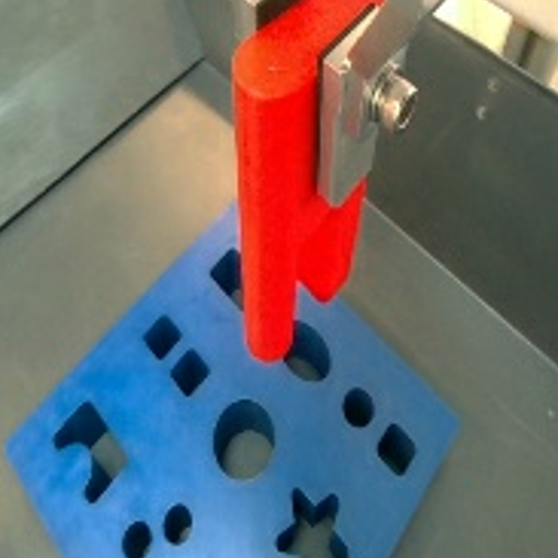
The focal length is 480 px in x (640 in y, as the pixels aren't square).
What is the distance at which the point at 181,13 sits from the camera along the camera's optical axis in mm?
549

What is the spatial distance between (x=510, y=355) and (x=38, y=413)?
38.2 cm

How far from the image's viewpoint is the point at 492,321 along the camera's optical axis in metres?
0.43

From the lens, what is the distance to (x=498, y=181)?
0.38 metres

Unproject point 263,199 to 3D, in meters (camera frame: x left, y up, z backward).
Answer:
(0.004, 0.017, -0.132)

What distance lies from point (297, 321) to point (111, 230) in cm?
21.6

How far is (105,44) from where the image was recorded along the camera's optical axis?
0.50 m

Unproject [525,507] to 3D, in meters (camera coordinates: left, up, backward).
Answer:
(-0.188, -0.130, -0.364)

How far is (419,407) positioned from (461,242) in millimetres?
142

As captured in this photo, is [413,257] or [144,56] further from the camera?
[144,56]

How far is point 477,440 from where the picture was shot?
38.5cm

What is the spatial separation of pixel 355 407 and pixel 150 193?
0.27 meters

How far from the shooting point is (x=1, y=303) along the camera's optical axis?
44.2 cm

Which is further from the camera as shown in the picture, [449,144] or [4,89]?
[4,89]

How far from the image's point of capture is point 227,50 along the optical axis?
54.0 cm

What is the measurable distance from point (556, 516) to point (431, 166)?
9.10 inches

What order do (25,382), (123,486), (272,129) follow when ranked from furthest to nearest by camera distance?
(25,382), (123,486), (272,129)

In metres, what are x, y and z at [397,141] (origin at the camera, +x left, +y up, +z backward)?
(-0.111, 0.096, -0.437)

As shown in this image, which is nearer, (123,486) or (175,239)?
(123,486)

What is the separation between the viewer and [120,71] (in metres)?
0.52

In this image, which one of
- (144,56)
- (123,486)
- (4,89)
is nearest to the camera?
(123,486)

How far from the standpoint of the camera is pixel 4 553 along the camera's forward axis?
14.02 inches

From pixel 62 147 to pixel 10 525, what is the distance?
0.908ft
